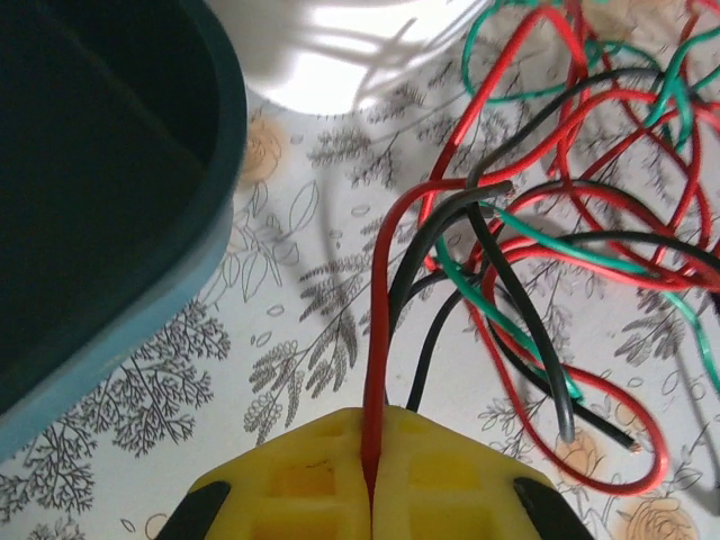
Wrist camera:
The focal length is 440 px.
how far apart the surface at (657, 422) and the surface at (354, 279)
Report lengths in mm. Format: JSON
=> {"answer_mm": 122}
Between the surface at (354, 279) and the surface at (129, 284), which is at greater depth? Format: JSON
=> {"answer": "surface at (354, 279)"}
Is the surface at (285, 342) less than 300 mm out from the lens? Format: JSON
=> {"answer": true}
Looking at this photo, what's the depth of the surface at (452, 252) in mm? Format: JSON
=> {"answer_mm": 164}
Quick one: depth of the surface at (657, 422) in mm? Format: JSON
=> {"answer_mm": 158}
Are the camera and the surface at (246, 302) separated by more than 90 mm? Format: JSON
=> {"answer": true}
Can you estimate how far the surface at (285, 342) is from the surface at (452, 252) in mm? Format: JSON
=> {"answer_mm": 69}
